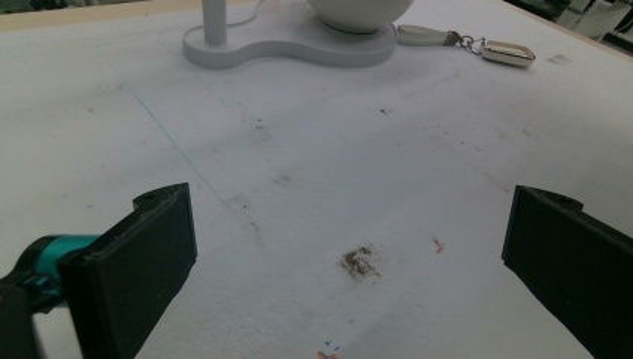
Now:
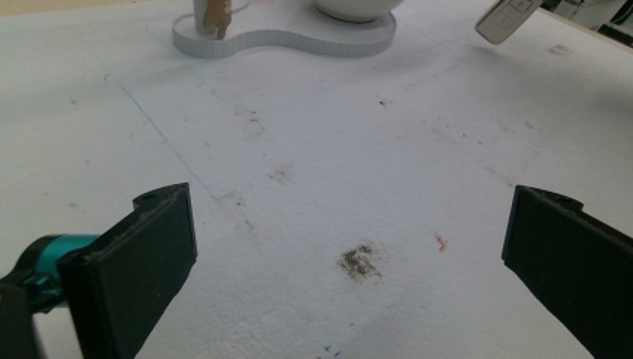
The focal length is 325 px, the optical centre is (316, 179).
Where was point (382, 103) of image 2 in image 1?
[383, 112]
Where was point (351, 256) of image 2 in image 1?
[351, 257]
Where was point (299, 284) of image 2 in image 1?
[301, 283]
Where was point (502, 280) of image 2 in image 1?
[497, 281]
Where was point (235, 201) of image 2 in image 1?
[241, 204]
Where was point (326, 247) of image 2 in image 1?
[327, 248]
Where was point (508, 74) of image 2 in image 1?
[507, 82]
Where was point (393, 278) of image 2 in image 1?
[391, 279]
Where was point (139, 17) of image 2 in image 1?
[151, 29]
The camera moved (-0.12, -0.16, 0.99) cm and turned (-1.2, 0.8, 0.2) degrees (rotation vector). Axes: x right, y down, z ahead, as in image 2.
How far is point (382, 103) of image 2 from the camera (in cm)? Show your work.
Same point in image 1: (383, 112)
Lens distortion: small
With the camera's turn undone = (383, 112) rotated by (1.2, -0.8, -0.2) degrees = (378, 105)
Disparity in x = 378 − 382 = -4 px, too small to triangulate
Estimated depth ≈ 28.5 cm
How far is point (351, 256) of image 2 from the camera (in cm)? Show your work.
Same point in image 1: (351, 257)
Lens distortion: small
With the camera's turn undone = (351, 257) rotated by (1.2, -0.8, -0.2) degrees = (347, 250)
Disparity in y = 250 − 256 = -6 px, too small to triangulate
Estimated depth ≈ 18.0 cm
